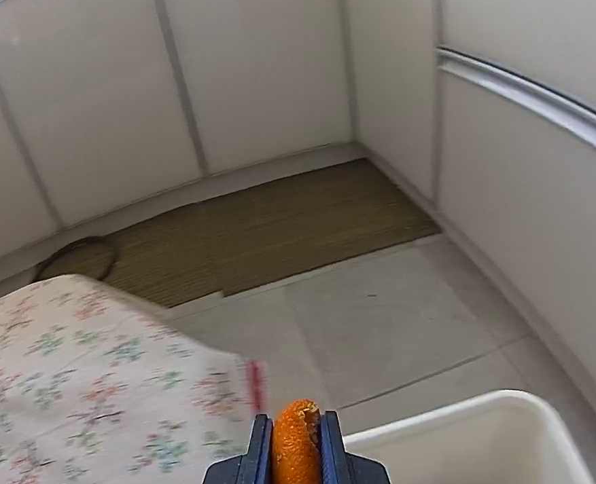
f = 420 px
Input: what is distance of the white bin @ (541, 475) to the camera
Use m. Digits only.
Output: 0.260
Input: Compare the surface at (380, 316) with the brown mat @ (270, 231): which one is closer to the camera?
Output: surface at (380, 316)
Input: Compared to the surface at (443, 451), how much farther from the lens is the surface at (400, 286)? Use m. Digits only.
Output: 0.476
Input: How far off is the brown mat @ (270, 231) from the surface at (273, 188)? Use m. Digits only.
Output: 0.188
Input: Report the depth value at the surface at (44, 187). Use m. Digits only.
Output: 0.895
